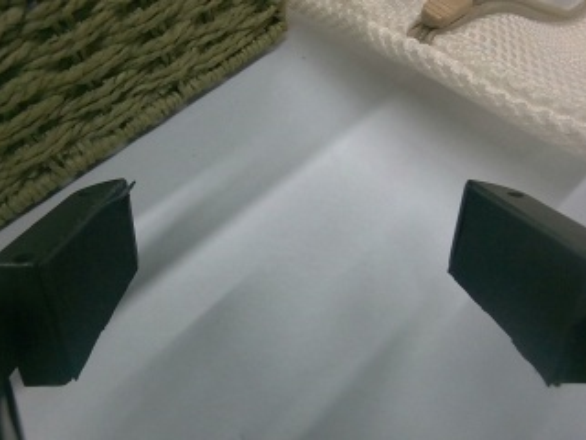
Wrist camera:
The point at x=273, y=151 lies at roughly 15.2 cm from the camera.
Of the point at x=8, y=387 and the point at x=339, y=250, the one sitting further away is the point at x=339, y=250.
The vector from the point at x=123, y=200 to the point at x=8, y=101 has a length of 5.7 cm.
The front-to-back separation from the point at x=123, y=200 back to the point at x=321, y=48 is 9.4 cm.
